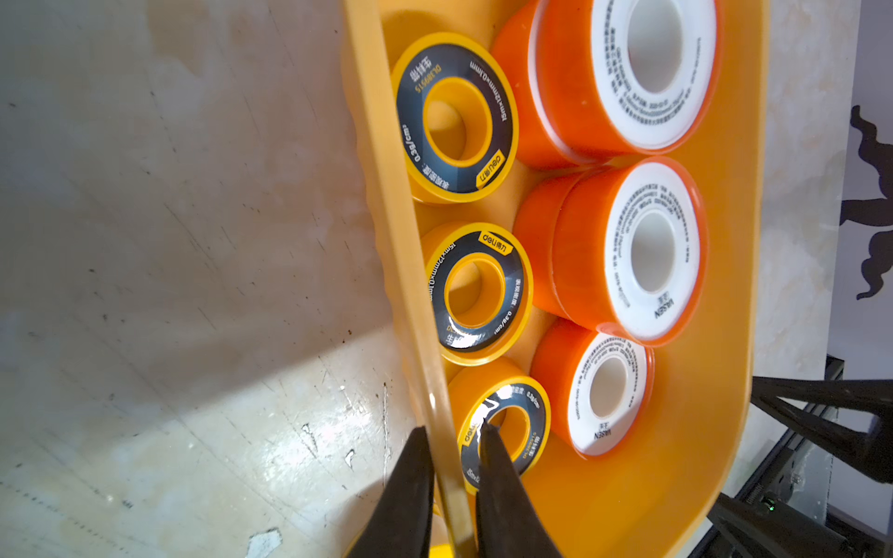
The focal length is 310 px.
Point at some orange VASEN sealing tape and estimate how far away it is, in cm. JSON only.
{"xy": [628, 59], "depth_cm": 10.9}
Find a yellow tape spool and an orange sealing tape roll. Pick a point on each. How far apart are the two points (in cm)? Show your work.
Yellow tape spool: pixel (479, 274), depth ~ 13.8 cm
Orange sealing tape roll: pixel (630, 229), depth ~ 12.1 cm
Gap across the image ~ 6.0 cm
Depth gap = 13.8 - 12.1 = 1.7 cm
Straight-line distance = sqrt(gap across the image**2 + depth gap**2) = sqrt(6.0**2 + 1.7**2) = 6.2 cm
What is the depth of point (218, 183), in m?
0.096
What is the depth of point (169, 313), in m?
0.095
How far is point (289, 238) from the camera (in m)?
0.108
